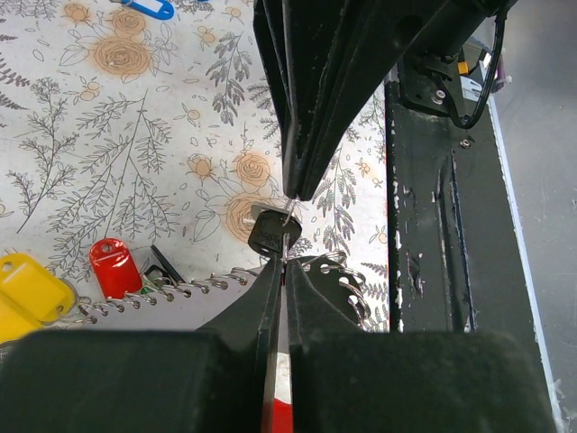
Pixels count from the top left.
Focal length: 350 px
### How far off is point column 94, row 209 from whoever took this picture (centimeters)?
22.4 cm.

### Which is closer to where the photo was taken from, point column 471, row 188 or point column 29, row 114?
The closer one is point column 29, row 114.

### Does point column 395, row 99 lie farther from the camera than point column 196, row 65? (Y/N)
Y

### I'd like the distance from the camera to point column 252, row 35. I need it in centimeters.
Approximately 32.8 cm.

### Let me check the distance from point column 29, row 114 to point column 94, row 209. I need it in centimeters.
Around 8.6 cm, point to point.

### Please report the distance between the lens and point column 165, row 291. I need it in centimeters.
Somewhere near 16.7 cm.

